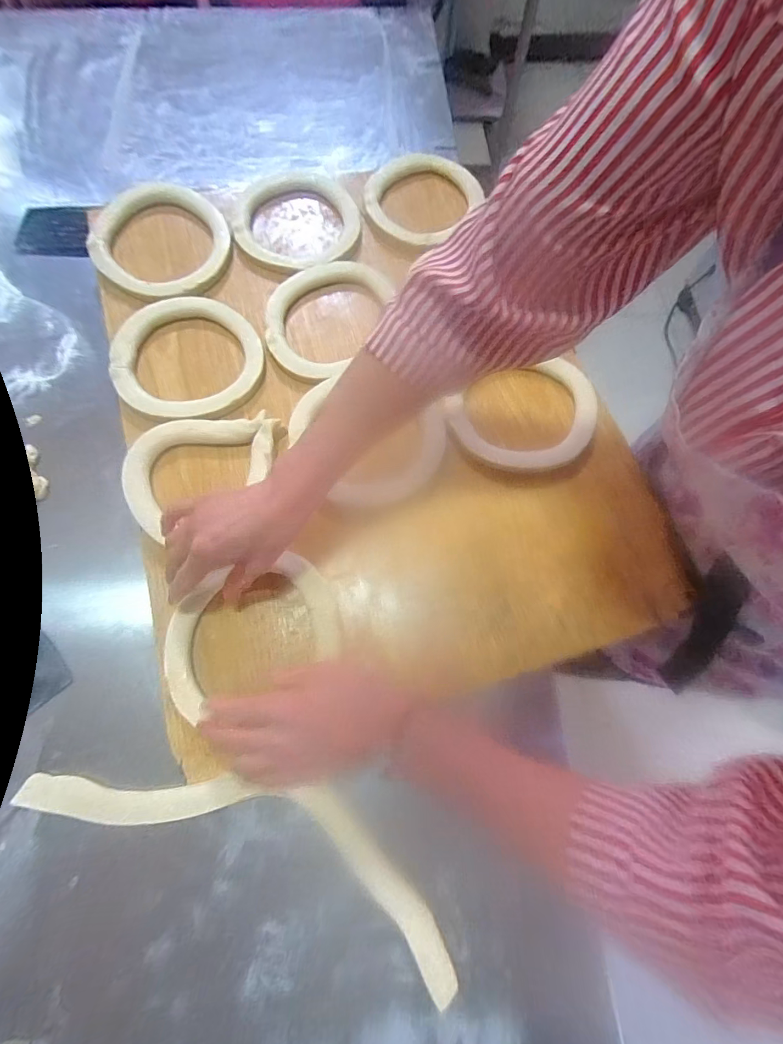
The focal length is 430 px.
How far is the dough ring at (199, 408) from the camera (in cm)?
49.6
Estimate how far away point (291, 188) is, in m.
0.56
